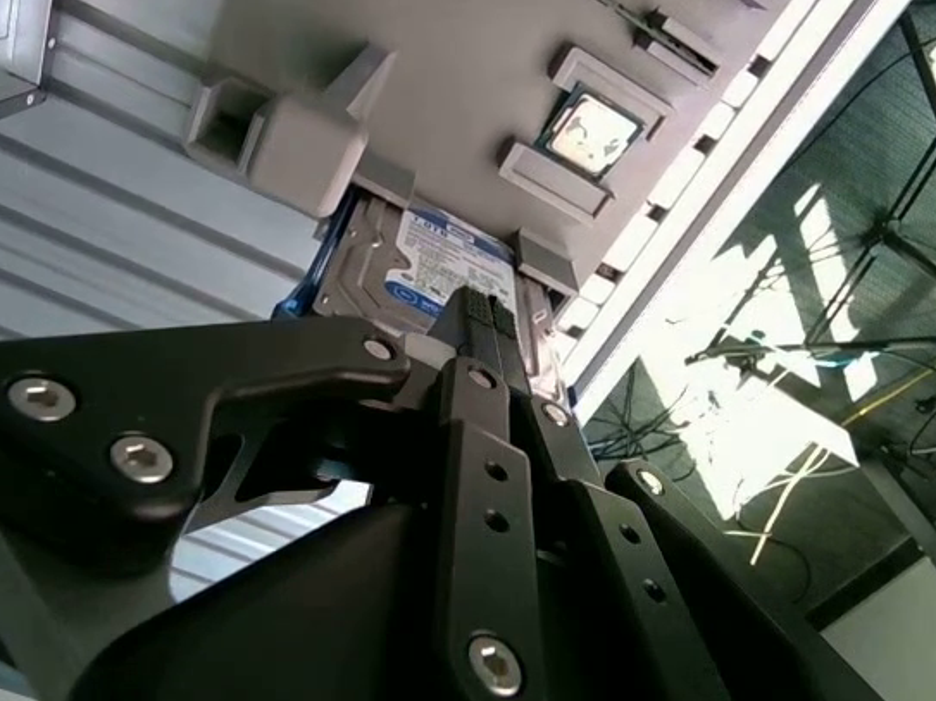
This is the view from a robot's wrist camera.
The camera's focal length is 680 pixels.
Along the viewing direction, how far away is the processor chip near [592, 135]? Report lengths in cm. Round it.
32
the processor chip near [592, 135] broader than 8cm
Nope.
